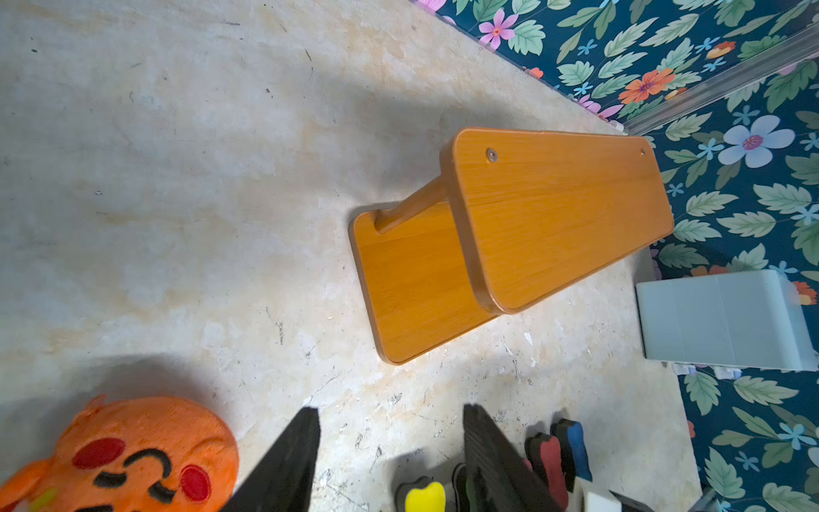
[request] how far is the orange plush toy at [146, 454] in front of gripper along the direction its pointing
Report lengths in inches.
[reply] It's 0.8 inches.
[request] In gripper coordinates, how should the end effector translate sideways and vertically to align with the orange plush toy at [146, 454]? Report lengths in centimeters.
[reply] To line the gripper up with the orange plush toy at [146, 454] in its own frame, it should move 12.1 centimeters left and 5.4 centimeters down.
